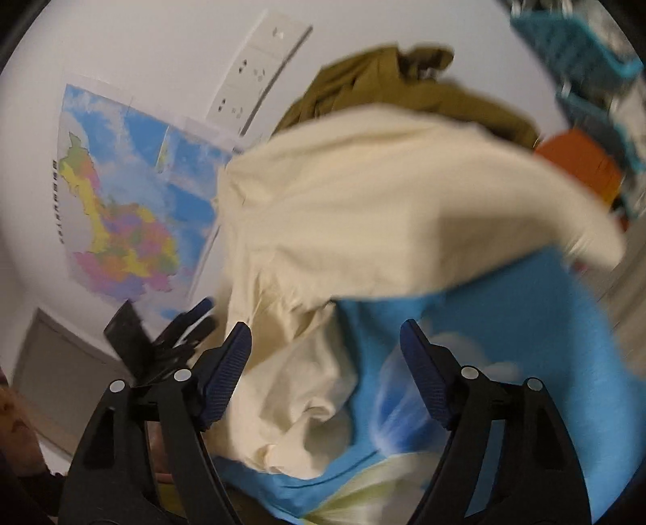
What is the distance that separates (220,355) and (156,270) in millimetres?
742

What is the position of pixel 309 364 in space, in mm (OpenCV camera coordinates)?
(-9, 68, 159)

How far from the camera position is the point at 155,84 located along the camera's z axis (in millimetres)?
307

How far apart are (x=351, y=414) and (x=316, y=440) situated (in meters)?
0.04

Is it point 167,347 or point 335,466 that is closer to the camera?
point 335,466

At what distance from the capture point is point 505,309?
0.10 meters

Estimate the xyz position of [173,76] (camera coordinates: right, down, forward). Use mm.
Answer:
(-280, -349, 306)

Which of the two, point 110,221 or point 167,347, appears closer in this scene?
point 167,347

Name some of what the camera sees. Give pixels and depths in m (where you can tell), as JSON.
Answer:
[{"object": "map", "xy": [121, 202], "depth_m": 0.481}, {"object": "blue cloud-print sheet", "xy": [505, 315], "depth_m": 0.101}, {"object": "olive garment", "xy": [384, 81], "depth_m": 0.191}, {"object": "cream garment", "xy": [363, 194]}]

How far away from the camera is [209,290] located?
0.73 meters

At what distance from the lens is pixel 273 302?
0.21 meters

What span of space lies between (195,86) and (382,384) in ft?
1.71

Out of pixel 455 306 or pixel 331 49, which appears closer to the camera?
pixel 455 306

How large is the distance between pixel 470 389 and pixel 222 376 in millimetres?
84

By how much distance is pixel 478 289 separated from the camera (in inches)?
4.76

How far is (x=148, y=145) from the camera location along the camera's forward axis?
15.62 inches

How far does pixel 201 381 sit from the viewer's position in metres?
0.07

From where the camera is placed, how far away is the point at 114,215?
503mm
